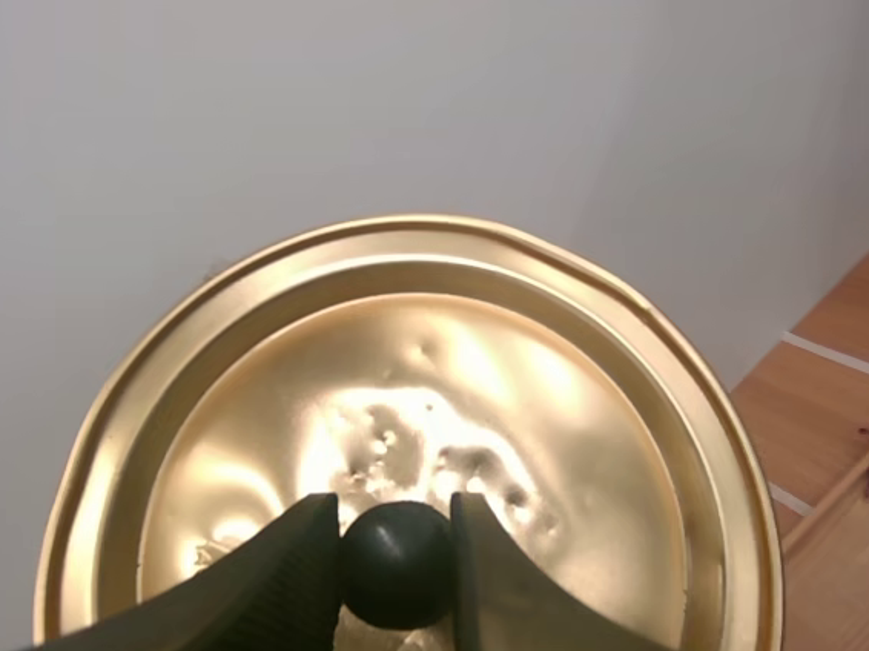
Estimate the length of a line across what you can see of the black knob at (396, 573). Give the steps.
Real size ≈ 2.5 cm
Endpoints: (396, 502), (396, 628)
Size in pixels = 628 − 502 = 126 px
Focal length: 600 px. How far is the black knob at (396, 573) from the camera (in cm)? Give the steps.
Distance = focal length × real size ÷ size in pixels = 600 × 2.5 ÷ 126 = 11.9 cm
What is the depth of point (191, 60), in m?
0.268
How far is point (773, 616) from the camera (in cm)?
12.5
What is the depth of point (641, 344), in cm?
14.2
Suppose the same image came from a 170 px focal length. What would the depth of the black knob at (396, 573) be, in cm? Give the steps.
Distance = focal length × real size ÷ size in pixels = 170 × 2.5 ÷ 126 = 3.4 cm
